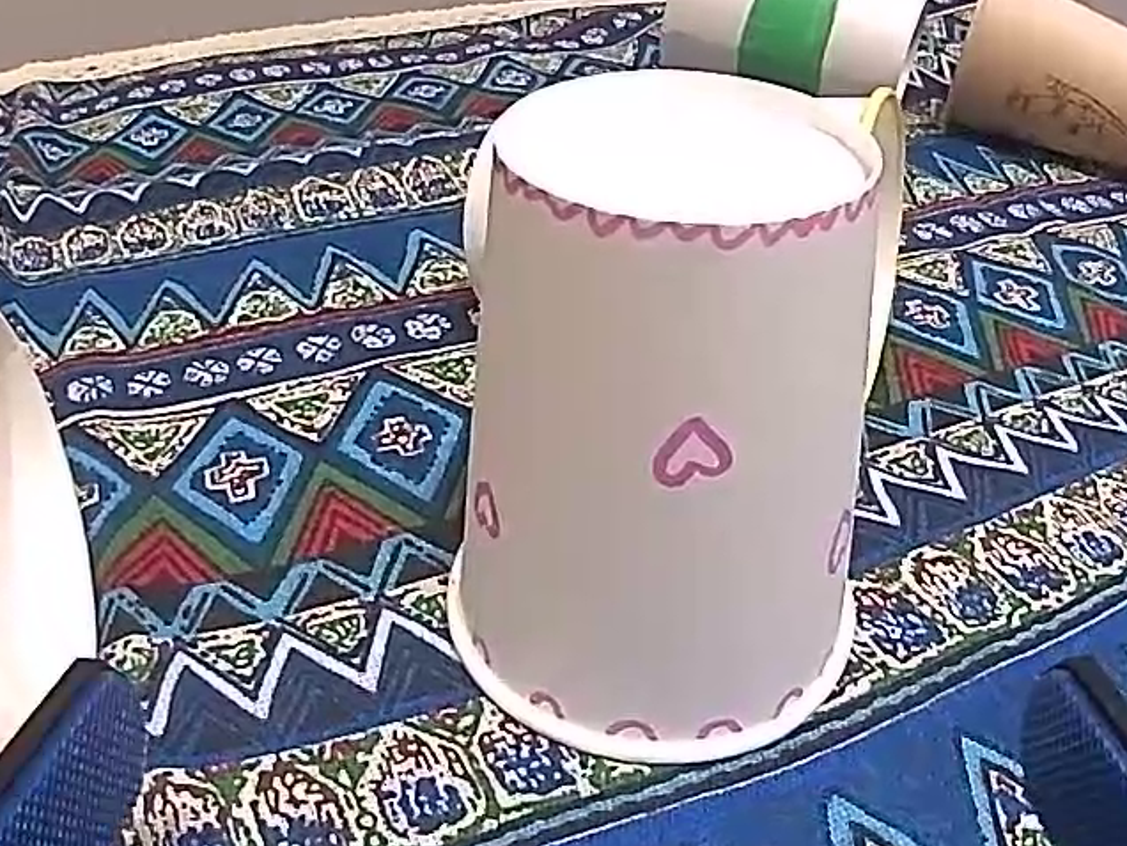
Q1. how long is the large cup at (684, 242) actually, not in the image
A1. 10.7 centimetres

Q2. Give me the width of the large cup at (684, 242), please.
A2. 5.5 centimetres

Q3. How far off is the large cup at (684, 242) from whoever took this picture?
A3. 12.6 centimetres

